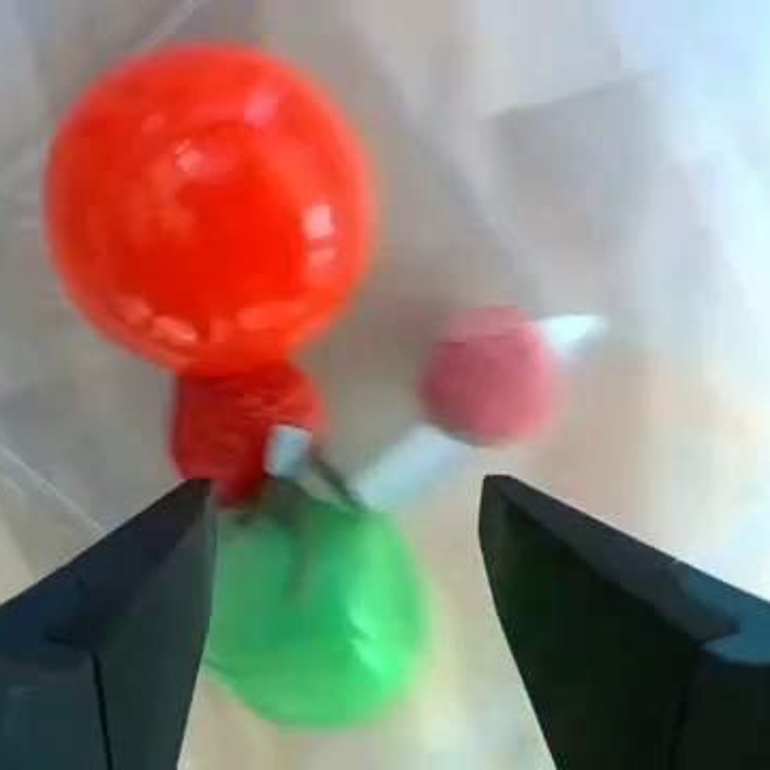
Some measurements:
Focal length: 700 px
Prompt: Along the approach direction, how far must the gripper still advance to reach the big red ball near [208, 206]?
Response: Estimated 0.8 cm.

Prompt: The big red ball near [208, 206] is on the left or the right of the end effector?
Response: I'd say left.

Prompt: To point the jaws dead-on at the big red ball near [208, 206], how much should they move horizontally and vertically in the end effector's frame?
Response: Go 2.1 cm to the left and 4.5 cm up.

